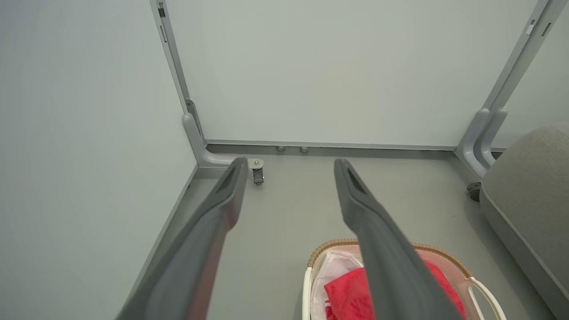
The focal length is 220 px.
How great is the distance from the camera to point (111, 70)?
338 millimetres

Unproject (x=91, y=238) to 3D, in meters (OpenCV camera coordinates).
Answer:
(-0.294, 0.129, 0.315)

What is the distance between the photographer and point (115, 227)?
36.2 centimetres

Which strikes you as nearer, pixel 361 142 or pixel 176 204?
pixel 176 204

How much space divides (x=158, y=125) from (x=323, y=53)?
45.6 centimetres

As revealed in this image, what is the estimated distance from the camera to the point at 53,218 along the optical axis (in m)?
0.256

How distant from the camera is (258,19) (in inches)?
21.54

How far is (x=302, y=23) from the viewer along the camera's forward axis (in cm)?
55.2

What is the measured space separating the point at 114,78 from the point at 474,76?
0.894 m

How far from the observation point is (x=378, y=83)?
0.649 m

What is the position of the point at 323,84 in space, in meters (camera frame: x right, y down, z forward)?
(0.113, -0.205, 0.653)

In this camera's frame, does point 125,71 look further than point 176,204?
No

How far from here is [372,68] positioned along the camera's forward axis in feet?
2.037

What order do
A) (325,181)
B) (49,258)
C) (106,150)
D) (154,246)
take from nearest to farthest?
(49,258) → (106,150) → (154,246) → (325,181)

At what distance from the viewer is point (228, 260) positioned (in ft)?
1.763

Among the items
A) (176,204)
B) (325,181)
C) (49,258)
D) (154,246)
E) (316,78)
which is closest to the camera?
(49,258)

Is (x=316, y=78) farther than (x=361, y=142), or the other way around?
(x=361, y=142)

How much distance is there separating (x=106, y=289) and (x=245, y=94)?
0.554m

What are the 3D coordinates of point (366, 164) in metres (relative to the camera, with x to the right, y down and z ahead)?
(0.303, 0.042, 0.819)

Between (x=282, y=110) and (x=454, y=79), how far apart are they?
52.2cm

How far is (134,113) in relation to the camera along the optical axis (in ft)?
1.307

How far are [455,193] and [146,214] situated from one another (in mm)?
893

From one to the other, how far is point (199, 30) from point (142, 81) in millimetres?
243
